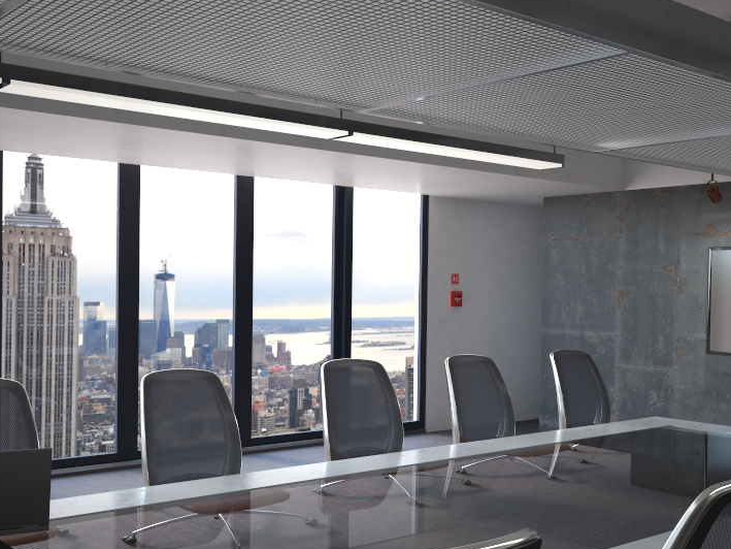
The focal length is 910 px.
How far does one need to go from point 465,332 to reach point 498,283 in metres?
0.78

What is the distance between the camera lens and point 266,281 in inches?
340

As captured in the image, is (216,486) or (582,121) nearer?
(216,486)

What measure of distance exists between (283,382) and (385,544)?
5.98 meters

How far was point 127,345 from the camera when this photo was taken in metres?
7.72

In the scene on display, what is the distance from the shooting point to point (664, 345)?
28.3 ft

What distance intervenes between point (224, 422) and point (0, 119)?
8.65ft

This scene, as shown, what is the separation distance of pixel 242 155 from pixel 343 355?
288cm

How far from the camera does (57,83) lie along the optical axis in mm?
4294

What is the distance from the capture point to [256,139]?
20.5ft

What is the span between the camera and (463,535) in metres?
2.97

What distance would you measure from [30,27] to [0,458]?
1.31 m

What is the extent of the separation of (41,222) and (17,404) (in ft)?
12.8

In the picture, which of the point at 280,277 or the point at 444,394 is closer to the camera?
the point at 280,277

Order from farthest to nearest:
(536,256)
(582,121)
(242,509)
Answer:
1. (536,256)
2. (582,121)
3. (242,509)

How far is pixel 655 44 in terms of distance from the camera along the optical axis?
2.91 metres

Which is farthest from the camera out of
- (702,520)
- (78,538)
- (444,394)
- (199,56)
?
(444,394)

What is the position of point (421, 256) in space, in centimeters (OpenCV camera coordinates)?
(60, -19, 985)

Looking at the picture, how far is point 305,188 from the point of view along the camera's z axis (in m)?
8.94

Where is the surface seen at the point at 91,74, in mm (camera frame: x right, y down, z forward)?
(-1644, -1195, 5508)

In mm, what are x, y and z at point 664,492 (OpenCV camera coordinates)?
(1201, 876, 3657)

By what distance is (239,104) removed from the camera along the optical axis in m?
4.93

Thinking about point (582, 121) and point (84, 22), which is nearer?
point (84, 22)
